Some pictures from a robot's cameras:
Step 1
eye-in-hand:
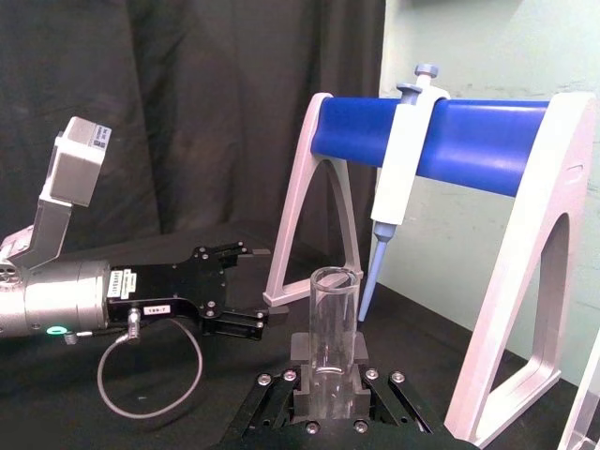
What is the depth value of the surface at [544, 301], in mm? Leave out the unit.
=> 331
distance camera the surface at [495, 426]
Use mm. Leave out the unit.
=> 319
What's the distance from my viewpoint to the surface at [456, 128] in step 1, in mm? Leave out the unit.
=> 303
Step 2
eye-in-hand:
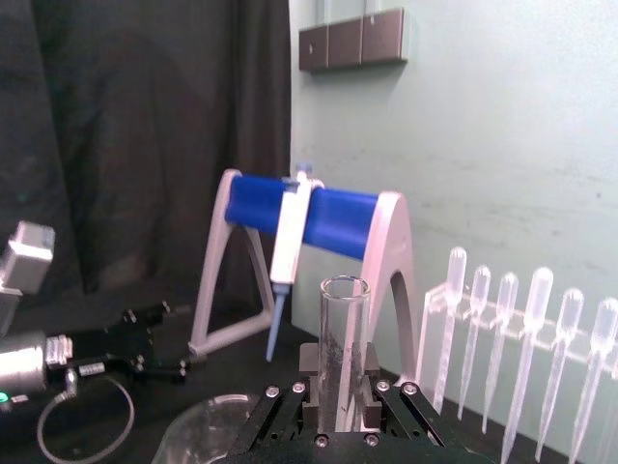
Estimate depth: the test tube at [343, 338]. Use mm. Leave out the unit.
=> 132
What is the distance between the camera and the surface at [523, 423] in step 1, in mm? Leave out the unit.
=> 335
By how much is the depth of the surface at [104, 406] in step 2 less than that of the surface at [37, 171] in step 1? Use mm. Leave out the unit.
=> 126
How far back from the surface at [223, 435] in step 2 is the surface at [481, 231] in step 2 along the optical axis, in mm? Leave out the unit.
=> 401
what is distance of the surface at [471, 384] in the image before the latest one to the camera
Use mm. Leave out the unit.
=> 277
